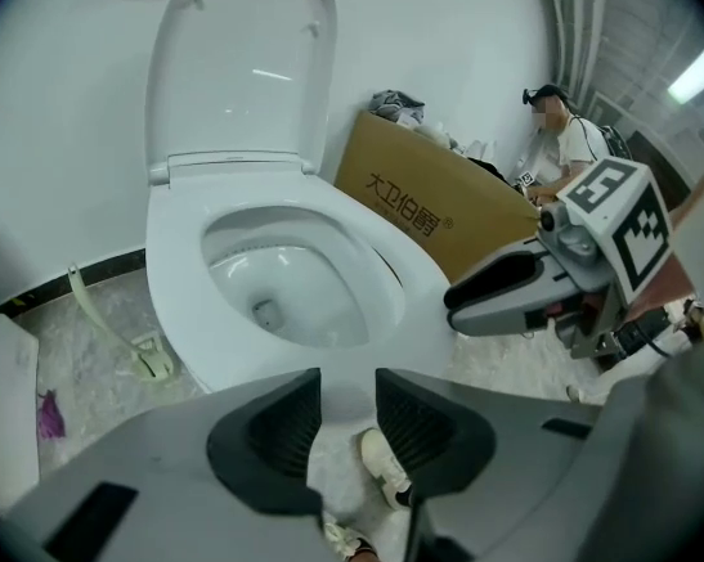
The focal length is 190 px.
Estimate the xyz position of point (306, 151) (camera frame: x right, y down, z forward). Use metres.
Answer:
(-0.117, -0.336, 0.435)

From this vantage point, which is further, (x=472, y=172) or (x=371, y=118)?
(x=371, y=118)

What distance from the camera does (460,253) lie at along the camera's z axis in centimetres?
57.6

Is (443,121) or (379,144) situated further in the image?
(443,121)

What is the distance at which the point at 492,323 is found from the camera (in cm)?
12.8

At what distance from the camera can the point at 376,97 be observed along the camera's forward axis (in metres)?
0.618

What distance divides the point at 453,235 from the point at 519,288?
0.514 m

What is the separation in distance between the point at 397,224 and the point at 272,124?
0.537 m

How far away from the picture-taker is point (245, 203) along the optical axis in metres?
0.259

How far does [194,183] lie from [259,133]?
0.190m

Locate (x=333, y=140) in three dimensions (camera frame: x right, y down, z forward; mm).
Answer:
(-80, -618, 733)

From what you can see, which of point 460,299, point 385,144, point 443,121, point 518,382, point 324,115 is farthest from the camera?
point 443,121

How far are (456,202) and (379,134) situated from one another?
1.362 ft

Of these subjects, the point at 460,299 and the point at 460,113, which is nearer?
the point at 460,299

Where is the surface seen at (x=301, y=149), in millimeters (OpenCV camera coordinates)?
(-131, -341, 434)

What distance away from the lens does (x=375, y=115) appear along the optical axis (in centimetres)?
63.7

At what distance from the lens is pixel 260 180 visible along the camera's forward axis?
13.97 inches

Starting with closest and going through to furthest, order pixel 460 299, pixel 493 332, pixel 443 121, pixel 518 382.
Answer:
pixel 493 332, pixel 460 299, pixel 518 382, pixel 443 121

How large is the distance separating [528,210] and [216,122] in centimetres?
76.9

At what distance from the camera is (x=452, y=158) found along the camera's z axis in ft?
1.618

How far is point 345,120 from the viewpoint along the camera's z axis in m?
0.678

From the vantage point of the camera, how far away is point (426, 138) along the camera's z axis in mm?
532

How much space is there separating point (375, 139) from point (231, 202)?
0.673 meters
